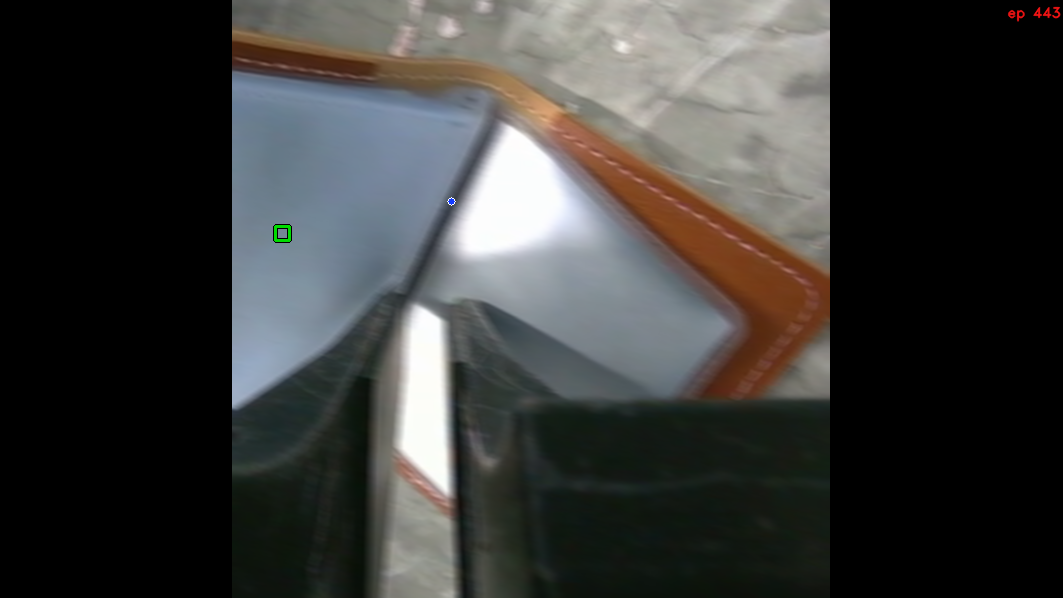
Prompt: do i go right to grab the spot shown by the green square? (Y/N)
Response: N.

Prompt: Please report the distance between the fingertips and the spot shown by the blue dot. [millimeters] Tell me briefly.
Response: Close to 22 millimeters.

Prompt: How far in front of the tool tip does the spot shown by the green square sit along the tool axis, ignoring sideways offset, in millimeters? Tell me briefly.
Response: 9 millimeters more.

